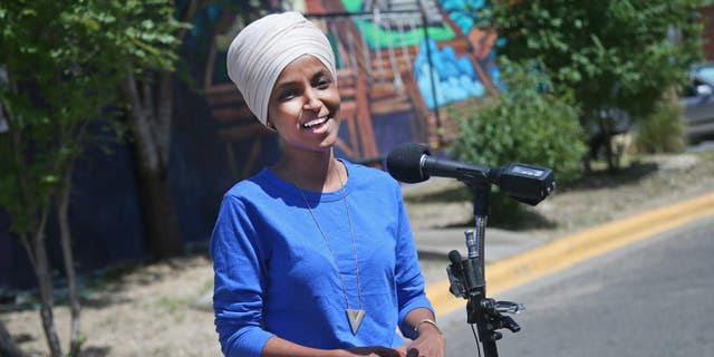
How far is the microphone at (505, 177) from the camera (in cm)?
208.2
